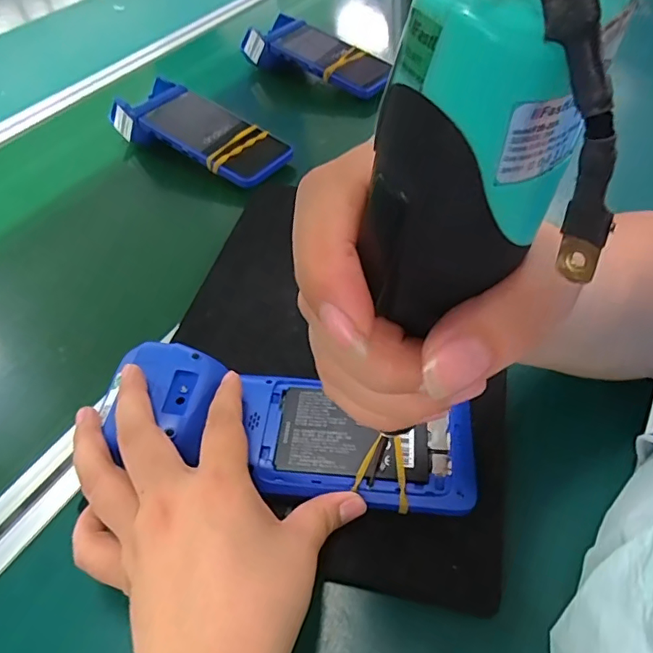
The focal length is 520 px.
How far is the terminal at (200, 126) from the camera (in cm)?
58.6
